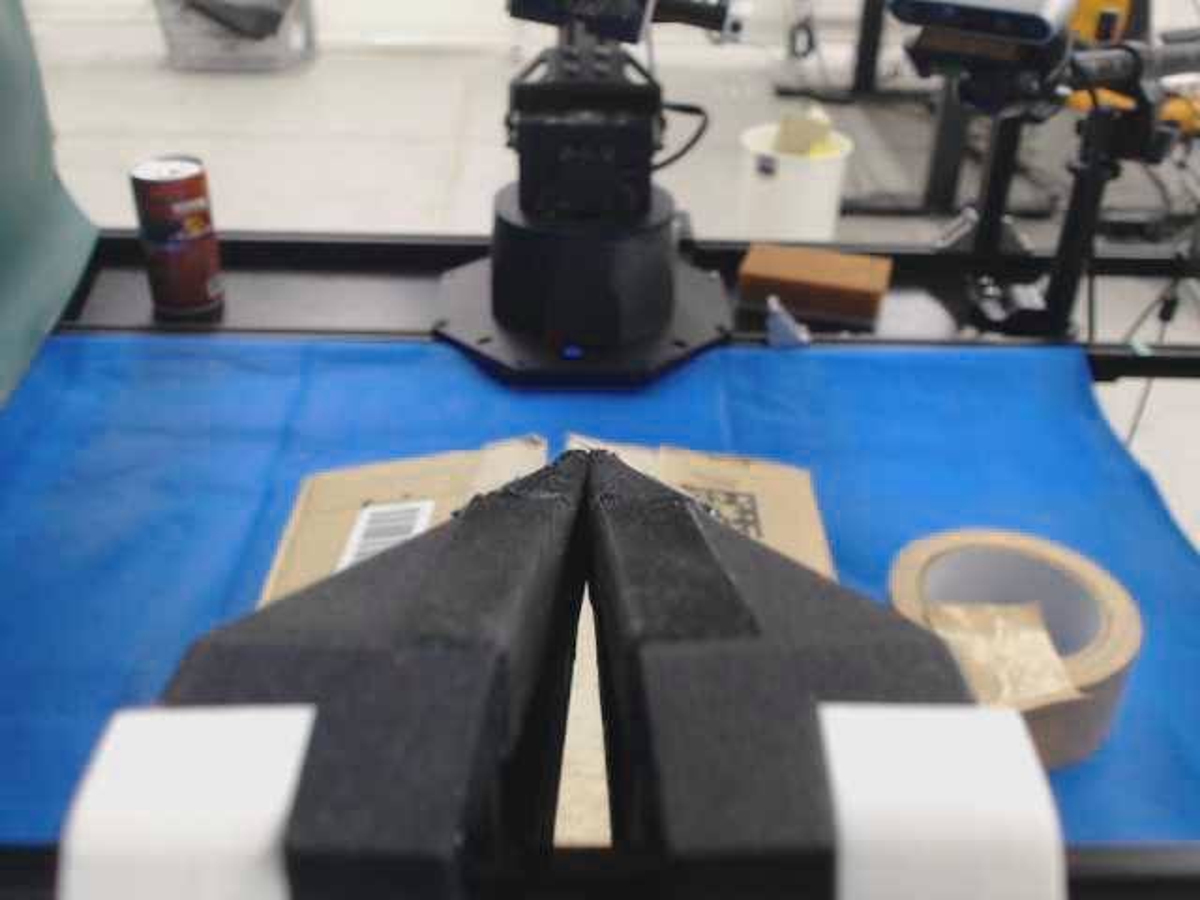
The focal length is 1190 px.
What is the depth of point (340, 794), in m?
0.06
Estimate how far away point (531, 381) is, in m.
0.77
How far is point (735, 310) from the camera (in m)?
0.87
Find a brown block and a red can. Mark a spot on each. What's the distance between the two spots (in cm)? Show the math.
Brown block: pixel (812, 284), depth ≈ 86.2 cm
Red can: pixel (177, 237), depth ≈ 84.3 cm
Difference in the image plane ≈ 45.5 cm
Depth difference = 86.2 - 84.3 = 1.9 cm
Total distance = sqrt(difference in the image plane^2 + depth difference^2) = sqrt(45.5^2 + 1.9^2) = 45.5 cm
